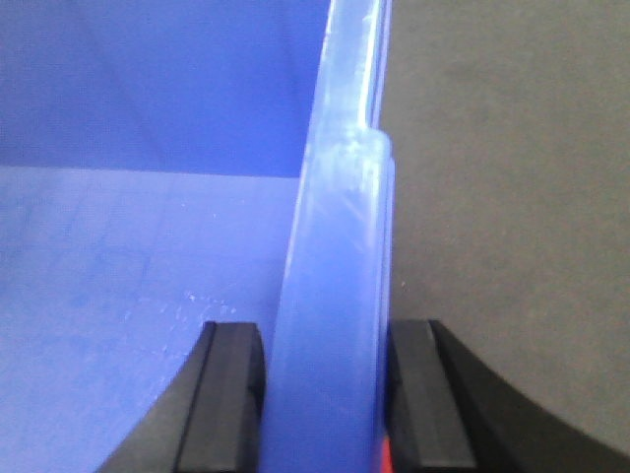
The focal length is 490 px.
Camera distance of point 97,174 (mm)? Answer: around 342 mm
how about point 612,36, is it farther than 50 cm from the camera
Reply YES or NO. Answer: YES
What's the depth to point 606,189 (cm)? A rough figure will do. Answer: around 52 cm
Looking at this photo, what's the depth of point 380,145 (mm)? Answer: around 123 mm
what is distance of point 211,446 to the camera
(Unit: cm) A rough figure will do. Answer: around 7 cm
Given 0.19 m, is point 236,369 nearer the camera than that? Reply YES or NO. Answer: YES
